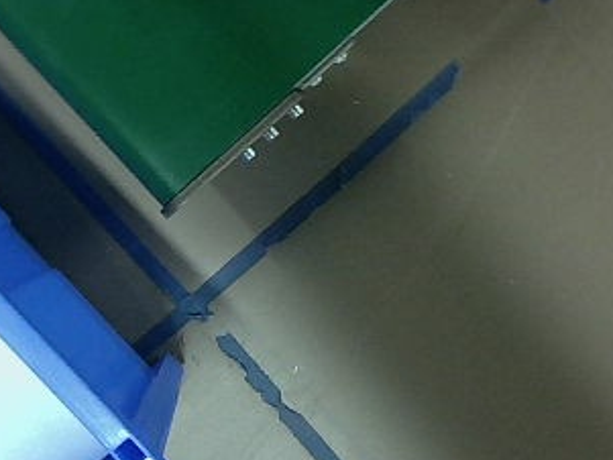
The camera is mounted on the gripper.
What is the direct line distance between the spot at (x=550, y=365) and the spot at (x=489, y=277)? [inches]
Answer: 2.2 inches
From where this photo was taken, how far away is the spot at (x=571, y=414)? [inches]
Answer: 19.8 inches
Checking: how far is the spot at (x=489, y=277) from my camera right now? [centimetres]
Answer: 49.8 centimetres
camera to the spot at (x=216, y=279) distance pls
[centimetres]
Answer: 49.4 centimetres
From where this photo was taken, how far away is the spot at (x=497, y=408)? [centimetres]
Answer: 50.3 centimetres
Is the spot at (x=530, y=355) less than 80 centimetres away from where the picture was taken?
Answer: yes
